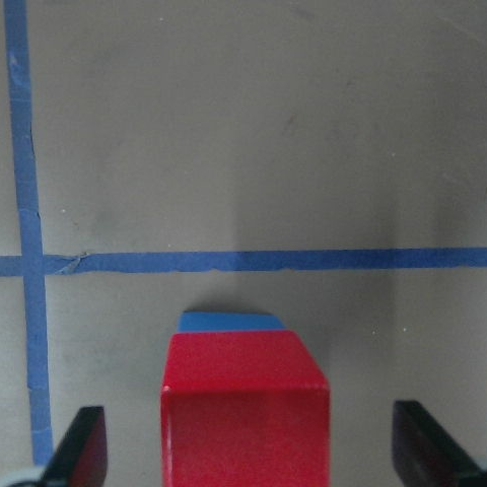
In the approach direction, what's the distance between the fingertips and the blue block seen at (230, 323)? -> 5.6 centimeters
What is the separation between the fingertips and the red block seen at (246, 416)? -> 2.1 centimeters
